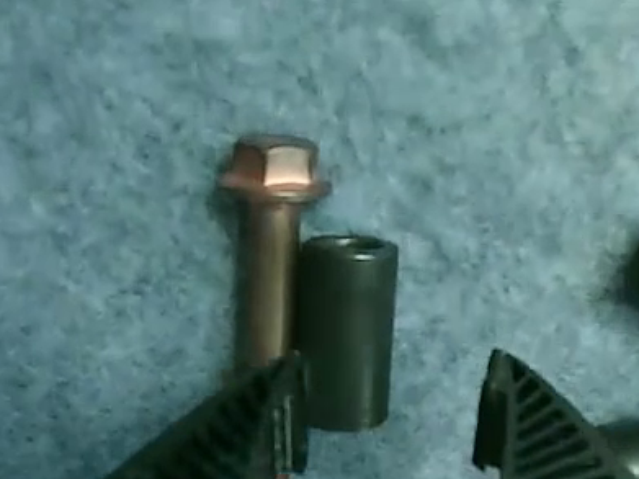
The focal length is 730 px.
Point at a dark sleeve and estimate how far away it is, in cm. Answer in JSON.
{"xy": [347, 329], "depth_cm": 13.4}
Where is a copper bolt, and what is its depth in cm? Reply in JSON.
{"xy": [270, 255], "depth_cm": 13.7}
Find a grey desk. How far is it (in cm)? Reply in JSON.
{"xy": [22, 43], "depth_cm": 13.6}
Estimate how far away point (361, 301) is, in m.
0.13
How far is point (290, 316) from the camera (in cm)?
14.1
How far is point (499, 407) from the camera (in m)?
0.12
